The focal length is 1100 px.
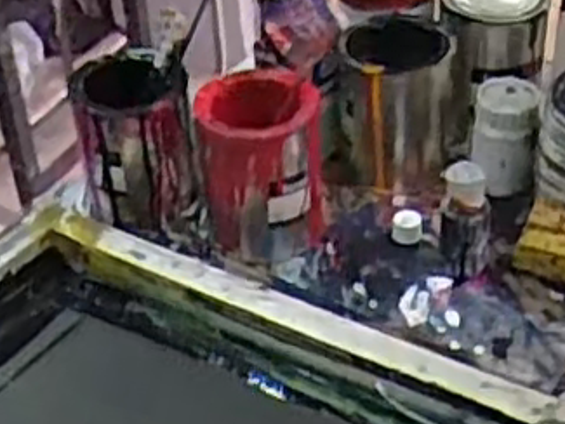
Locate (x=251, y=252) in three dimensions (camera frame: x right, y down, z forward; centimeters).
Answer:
(-2.8, 3.7, 100.3)

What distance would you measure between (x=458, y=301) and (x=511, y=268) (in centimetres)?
6.6

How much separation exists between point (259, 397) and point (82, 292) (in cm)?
21.8

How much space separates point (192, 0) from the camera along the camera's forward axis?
2.64 metres

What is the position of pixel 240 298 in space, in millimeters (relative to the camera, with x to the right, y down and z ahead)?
(-34, 71, 906)

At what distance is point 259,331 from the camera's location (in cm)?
88.7

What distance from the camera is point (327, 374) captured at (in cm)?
85.2

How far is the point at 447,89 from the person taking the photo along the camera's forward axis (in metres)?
1.08

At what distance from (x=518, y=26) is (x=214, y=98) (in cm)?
31.2

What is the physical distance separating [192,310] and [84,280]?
126 millimetres

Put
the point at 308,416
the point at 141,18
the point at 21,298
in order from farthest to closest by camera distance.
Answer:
the point at 141,18 > the point at 21,298 > the point at 308,416

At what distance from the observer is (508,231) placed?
1.05m

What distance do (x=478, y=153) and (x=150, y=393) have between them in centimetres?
39.8

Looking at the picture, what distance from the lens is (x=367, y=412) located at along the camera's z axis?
831 millimetres

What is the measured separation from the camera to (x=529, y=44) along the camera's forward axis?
1084mm

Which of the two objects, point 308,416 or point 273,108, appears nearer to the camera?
point 308,416

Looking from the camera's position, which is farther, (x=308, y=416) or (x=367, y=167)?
(x=367, y=167)

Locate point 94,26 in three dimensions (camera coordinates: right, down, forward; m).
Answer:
(-0.409, -0.405, 2.452)

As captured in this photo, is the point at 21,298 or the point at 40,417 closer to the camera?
the point at 40,417

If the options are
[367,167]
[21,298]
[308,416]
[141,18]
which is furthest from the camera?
[141,18]

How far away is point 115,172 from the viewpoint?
1.04 meters

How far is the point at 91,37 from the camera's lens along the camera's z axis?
8.140 feet

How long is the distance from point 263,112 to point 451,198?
7.70 inches
